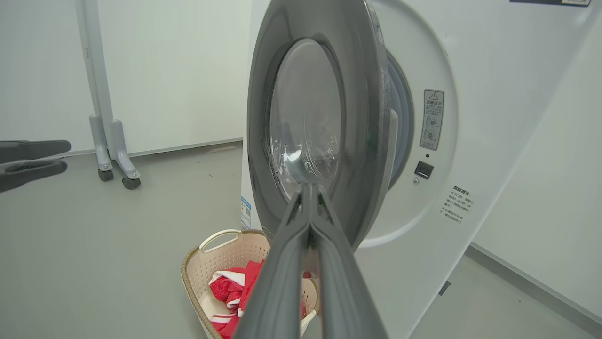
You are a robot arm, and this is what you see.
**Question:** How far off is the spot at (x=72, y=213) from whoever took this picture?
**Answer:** ~79.1cm

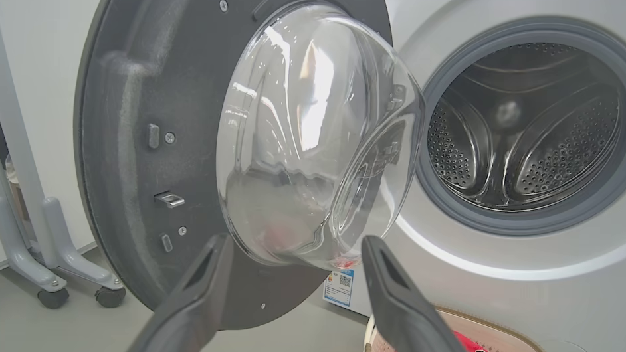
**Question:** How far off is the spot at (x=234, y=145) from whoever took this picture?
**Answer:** ~27.3cm

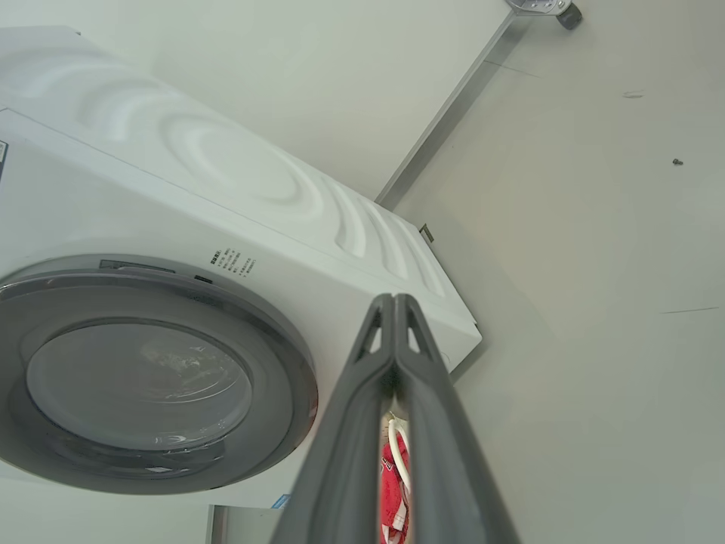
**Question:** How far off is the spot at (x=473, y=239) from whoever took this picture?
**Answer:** ~82.7cm

